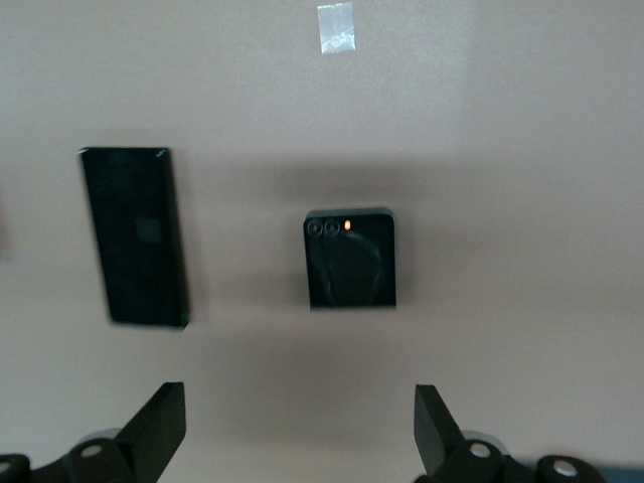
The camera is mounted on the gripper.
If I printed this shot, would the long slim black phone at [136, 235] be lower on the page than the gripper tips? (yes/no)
No.

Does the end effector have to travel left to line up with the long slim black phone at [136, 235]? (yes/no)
yes

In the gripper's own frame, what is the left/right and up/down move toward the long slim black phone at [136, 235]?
In the gripper frame, pointing the fingers straight at the long slim black phone at [136, 235] calls for a shift of 147 mm to the left and 56 mm up.

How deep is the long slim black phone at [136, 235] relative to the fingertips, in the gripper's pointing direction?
Along the tool axis, the long slim black phone at [136, 235] sits beyond the tool tip by 164 mm.

